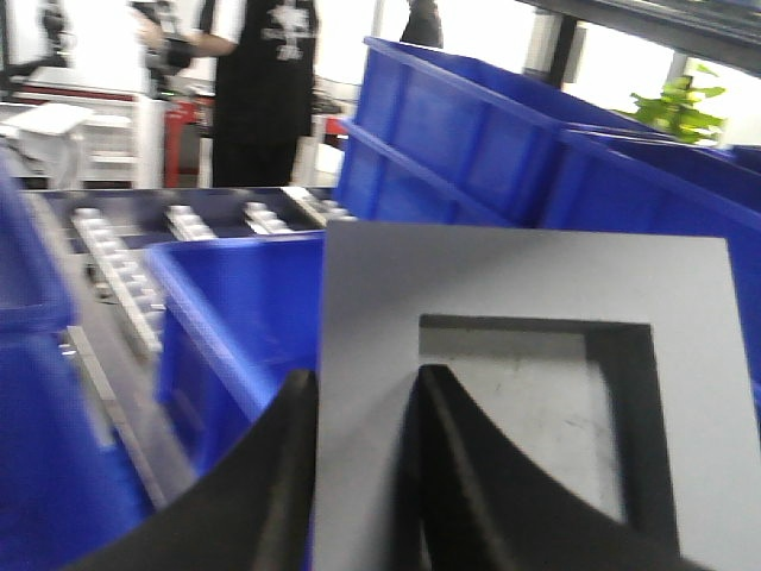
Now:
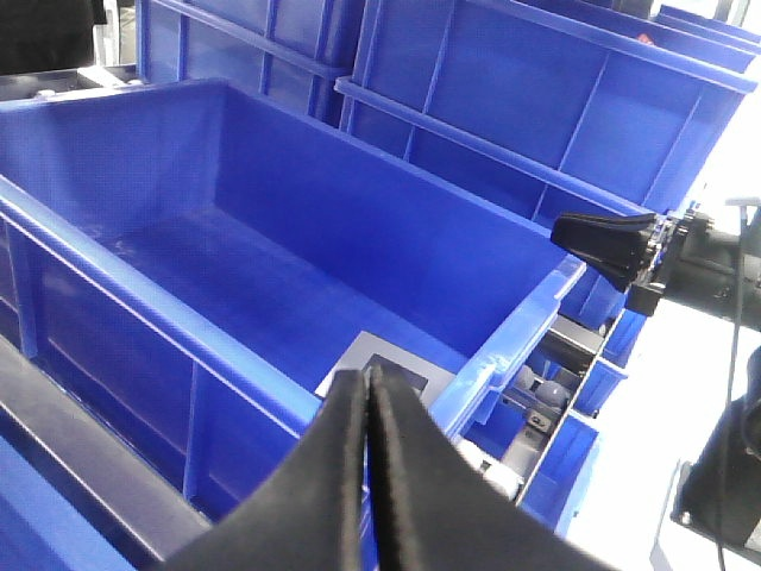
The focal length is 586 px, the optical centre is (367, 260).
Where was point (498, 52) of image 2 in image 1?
hidden
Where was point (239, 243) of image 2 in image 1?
hidden
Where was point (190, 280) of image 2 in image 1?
hidden
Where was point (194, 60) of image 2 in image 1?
[386, 192]
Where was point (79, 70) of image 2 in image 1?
[283, 188]
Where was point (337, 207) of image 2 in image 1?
hidden
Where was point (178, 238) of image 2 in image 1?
hidden
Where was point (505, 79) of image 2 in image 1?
hidden
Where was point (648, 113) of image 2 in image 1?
out of view
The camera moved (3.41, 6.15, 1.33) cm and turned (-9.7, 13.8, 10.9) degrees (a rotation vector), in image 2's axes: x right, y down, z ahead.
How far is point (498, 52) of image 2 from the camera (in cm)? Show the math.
Same point in image 1: hidden, so can't triangulate
Depth by eye ≈ 68.2 cm
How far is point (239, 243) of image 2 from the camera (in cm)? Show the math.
Same point in image 1: hidden, so can't triangulate
Depth by eye ≈ 72.0 cm
